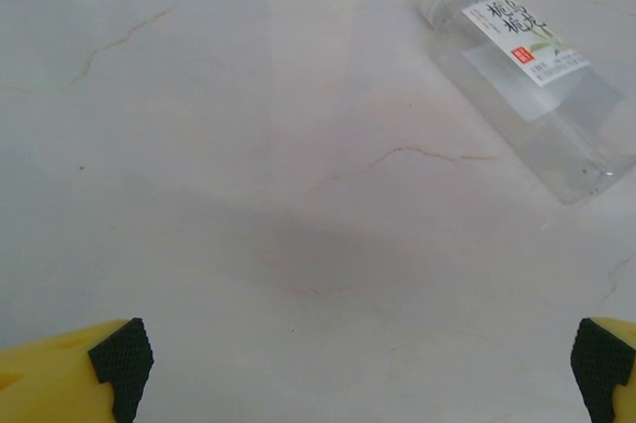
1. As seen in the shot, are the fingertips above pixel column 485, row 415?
Yes
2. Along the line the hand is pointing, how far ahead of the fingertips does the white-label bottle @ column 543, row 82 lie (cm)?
Approximately 20 cm
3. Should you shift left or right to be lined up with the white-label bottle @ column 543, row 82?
Right
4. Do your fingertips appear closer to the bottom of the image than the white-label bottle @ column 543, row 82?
Yes
